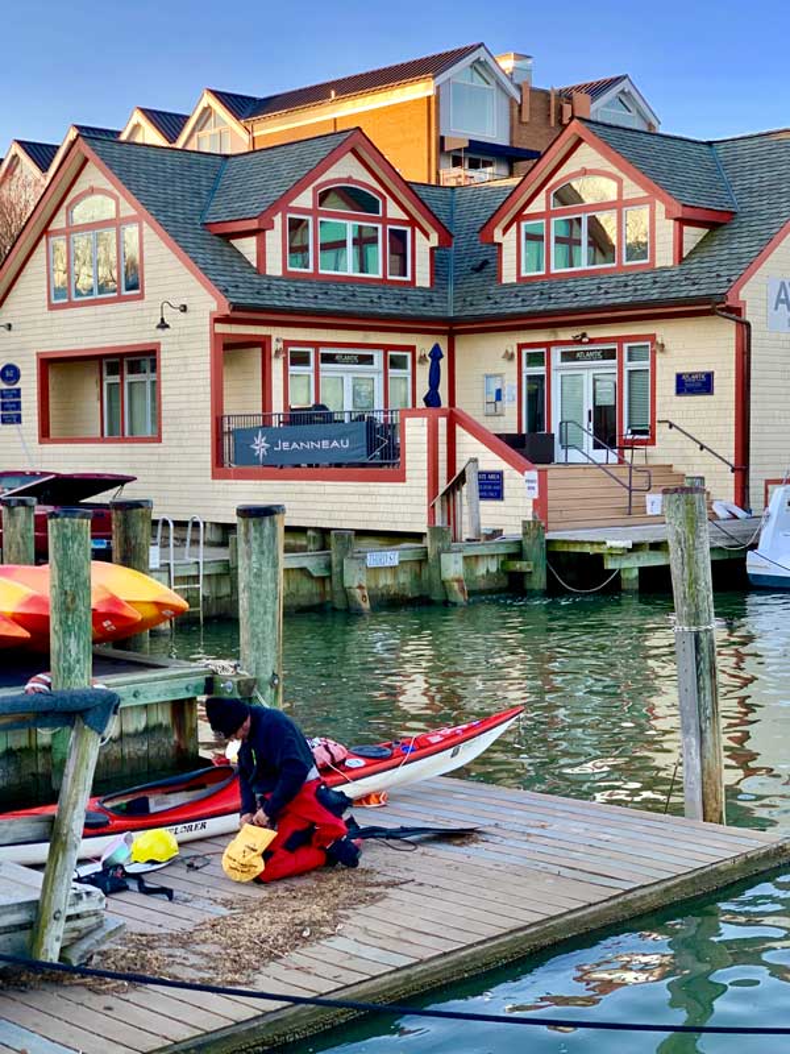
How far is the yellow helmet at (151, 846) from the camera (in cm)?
866.4
